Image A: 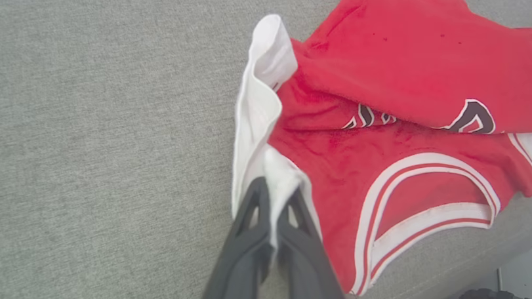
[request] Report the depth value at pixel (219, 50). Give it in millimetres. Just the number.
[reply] 270
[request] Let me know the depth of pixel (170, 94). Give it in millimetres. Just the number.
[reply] 247
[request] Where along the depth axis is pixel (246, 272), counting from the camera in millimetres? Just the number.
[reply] 66
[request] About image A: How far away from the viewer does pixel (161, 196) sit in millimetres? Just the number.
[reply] 219
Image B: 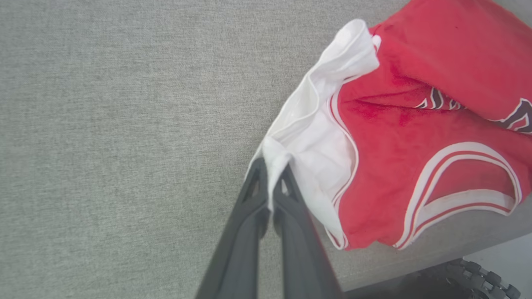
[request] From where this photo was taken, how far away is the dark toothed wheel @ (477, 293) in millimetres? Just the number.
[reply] 413
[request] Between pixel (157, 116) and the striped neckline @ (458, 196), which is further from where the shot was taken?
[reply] striped neckline @ (458, 196)
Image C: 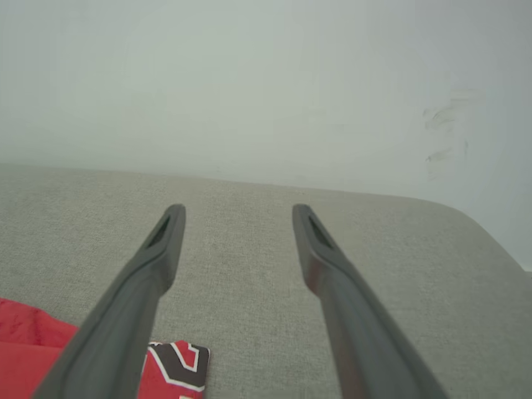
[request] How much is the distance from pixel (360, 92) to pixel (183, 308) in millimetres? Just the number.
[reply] 504
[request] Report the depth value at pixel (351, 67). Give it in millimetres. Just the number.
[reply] 526
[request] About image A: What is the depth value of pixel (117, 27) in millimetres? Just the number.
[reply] 265
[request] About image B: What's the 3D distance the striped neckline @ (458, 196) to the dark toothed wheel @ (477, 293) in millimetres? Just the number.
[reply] 371
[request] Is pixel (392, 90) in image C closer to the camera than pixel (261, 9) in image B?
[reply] No
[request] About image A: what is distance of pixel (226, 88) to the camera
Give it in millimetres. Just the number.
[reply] 257
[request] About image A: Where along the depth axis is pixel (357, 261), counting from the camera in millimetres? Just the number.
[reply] 224
